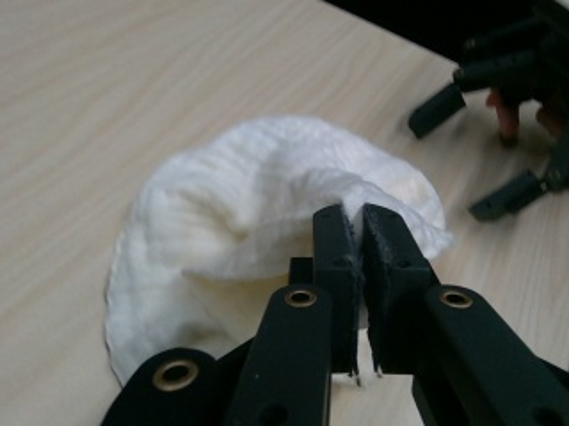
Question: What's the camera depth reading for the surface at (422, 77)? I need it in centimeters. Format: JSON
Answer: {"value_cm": 32.5}

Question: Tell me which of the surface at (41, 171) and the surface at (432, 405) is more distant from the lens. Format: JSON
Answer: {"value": "surface at (41, 171)"}

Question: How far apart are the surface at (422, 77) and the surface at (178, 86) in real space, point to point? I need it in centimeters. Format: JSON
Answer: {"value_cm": 20.1}

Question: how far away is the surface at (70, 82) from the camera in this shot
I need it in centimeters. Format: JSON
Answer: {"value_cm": 26.6}

